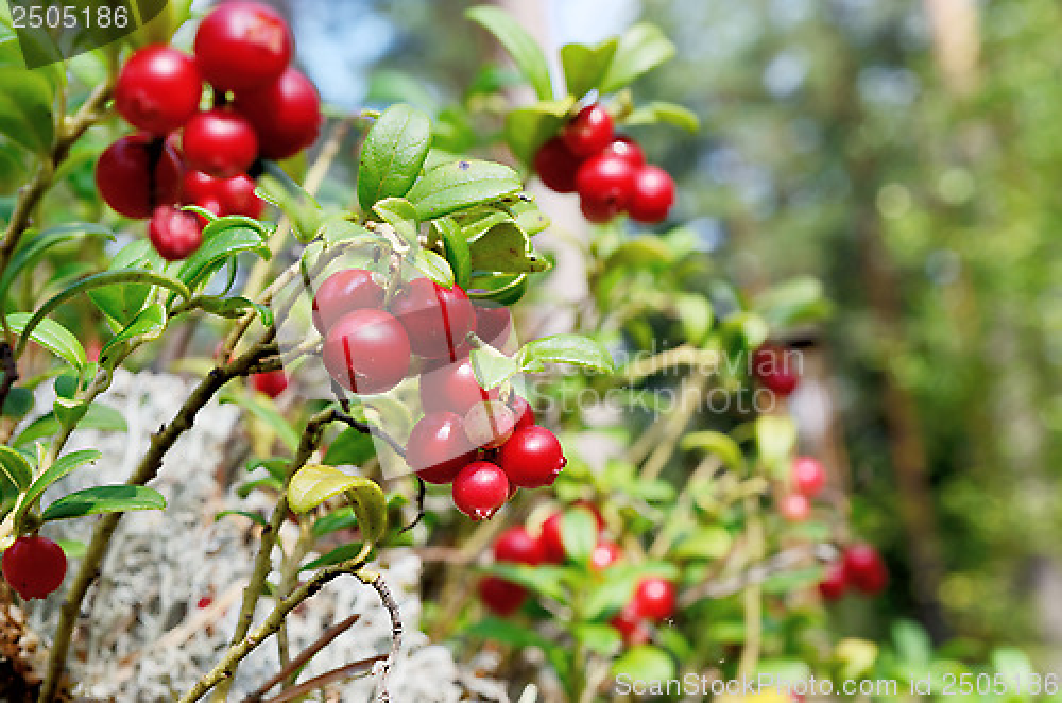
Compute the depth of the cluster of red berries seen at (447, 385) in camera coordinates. Somewhere near 12 cm.
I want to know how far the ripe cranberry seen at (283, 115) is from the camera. It's 11 cm away.
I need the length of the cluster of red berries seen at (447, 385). I'd put the cluster of red berries seen at (447, 385) at 3 cm.
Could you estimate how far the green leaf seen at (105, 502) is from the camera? The green leaf seen at (105, 502) sits about 12 cm away.
